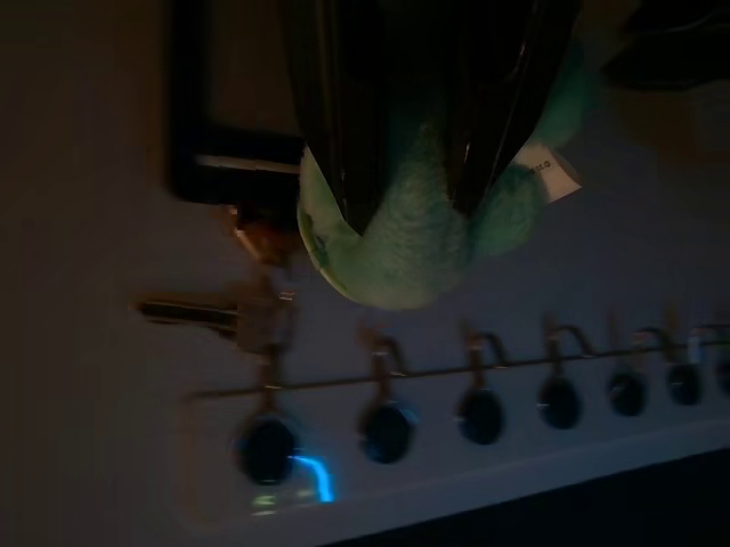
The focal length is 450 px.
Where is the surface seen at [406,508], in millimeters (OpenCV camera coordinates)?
(15, 83, 164)

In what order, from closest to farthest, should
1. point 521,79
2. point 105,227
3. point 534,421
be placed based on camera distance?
point 521,79, point 105,227, point 534,421

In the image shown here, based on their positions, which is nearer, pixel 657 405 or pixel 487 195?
pixel 487 195

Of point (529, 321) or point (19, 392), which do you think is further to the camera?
point (529, 321)

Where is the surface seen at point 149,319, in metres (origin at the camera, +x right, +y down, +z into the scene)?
(-0.065, 0.012, 0.135)

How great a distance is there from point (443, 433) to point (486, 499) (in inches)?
1.32

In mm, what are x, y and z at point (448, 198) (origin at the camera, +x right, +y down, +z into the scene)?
(16, -16, 88)

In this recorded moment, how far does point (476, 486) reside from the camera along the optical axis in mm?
175

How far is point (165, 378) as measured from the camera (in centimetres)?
13.6

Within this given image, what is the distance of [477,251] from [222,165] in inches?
3.39

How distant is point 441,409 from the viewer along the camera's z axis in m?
0.172

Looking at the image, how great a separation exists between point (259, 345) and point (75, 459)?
5.9cm

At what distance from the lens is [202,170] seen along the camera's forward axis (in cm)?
14.1

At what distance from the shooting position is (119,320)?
0.434ft

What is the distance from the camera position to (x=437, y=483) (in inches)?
6.67

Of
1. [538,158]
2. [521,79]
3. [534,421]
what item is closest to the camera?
[521,79]

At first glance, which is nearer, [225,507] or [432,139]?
[432,139]

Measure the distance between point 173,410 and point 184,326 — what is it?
0.084 feet

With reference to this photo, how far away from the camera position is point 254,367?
0.146 m

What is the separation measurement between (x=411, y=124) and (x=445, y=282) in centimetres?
3.5

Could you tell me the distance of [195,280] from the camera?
140mm

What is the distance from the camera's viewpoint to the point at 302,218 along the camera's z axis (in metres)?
0.110

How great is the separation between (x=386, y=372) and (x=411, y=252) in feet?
0.266
